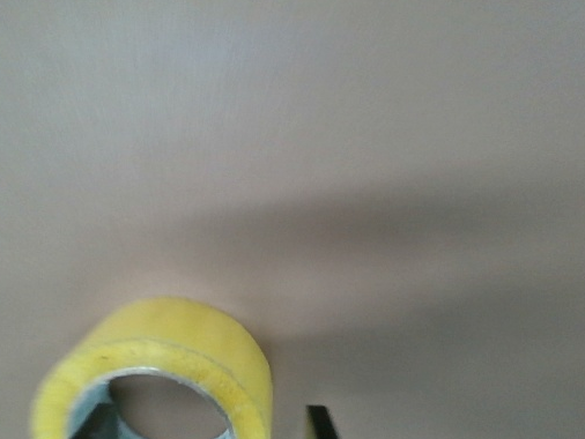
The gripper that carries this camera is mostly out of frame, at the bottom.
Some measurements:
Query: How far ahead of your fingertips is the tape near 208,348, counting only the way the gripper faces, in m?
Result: About 0.023 metres.
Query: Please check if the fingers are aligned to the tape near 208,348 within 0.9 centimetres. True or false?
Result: False.
